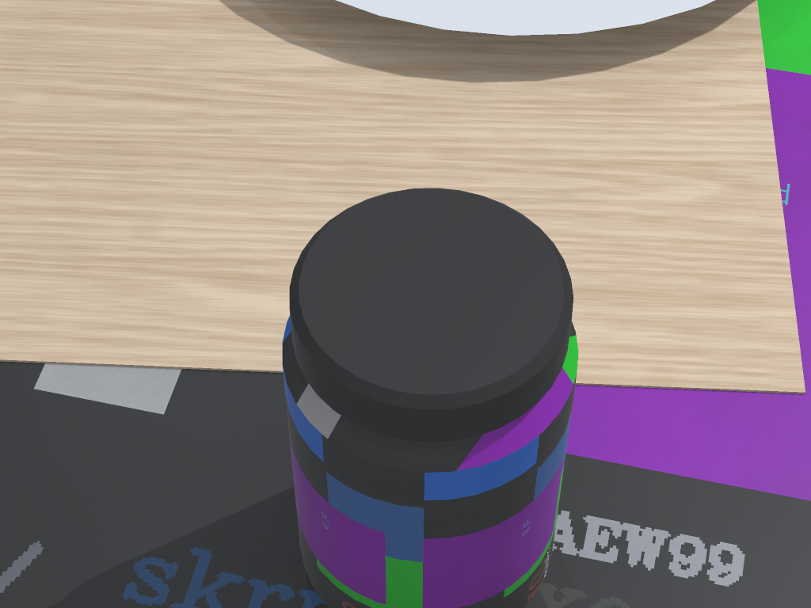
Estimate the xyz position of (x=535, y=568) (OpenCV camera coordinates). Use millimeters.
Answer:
(30, 60, 378)

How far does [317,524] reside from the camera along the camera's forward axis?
1.187ft

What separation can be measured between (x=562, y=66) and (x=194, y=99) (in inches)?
4.46

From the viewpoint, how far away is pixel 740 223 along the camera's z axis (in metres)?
0.47

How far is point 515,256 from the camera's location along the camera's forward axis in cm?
33.1

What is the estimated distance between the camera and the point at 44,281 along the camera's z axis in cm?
45.6

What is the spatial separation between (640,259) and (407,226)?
0.463ft

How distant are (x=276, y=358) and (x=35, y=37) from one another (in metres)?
0.15

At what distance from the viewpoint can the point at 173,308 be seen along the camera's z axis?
1.478 ft

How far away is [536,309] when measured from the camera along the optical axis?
32.3 cm

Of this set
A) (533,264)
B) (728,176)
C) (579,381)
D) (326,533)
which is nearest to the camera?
(533,264)

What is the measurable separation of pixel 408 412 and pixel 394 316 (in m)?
0.02

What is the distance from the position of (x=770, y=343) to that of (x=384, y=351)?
0.16 m

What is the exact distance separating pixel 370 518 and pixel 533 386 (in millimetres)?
49

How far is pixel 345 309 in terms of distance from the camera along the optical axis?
32.3 centimetres

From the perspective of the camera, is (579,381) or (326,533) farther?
(579,381)

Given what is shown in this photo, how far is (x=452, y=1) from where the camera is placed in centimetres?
50.9

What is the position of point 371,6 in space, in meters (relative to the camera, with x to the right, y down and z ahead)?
(-0.010, -0.091, 0.504)

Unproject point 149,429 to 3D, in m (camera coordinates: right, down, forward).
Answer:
(-0.066, 0.032, 0.427)

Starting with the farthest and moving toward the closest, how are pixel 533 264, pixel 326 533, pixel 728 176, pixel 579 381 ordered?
pixel 728 176, pixel 579 381, pixel 326 533, pixel 533 264

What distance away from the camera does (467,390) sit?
1.020 ft

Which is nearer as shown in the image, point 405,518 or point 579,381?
point 405,518
